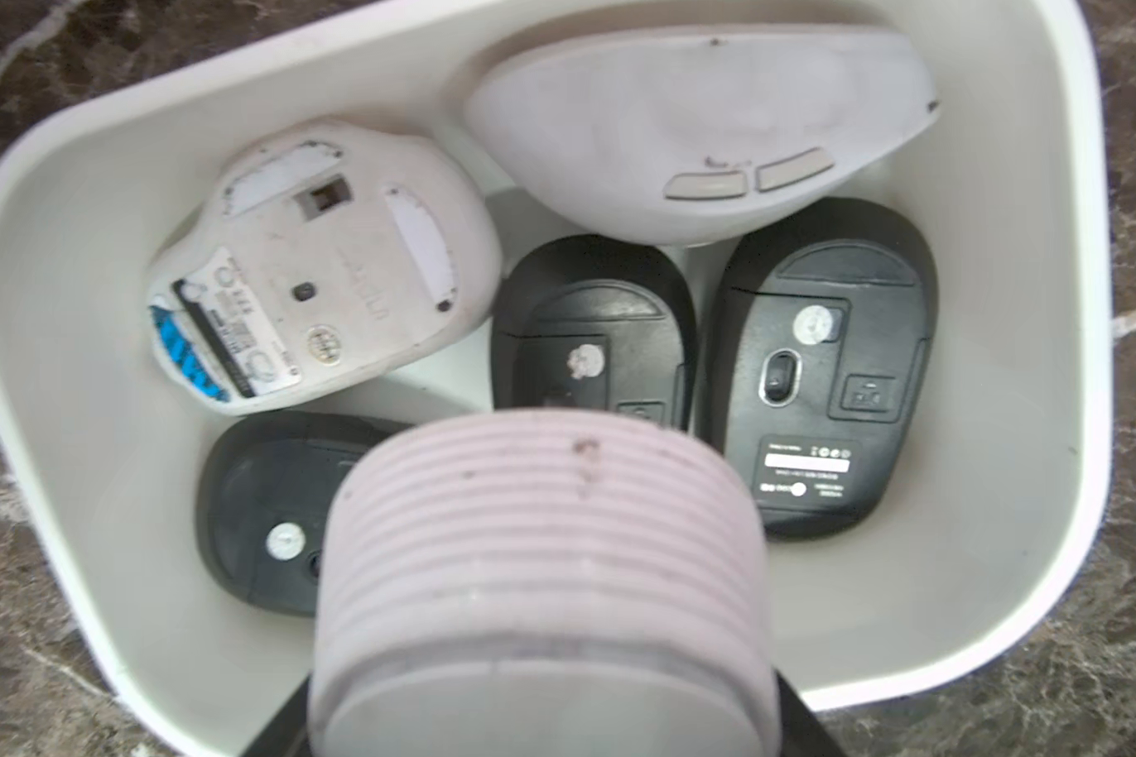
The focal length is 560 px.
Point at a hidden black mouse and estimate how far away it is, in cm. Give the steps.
Position in the image: (821, 328)
Endpoints: (774, 536), (850, 199)
Span in the image = √((850 - 774)² + (536 - 199)²) = 345 px
Actual span ≈ 9.1 cm
Distance = focal length × actual span / span in the image = 560 × 9.1 / 345 = 14.8 cm
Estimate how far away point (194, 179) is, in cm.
15.8
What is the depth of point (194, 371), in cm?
16.2
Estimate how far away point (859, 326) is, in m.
0.146
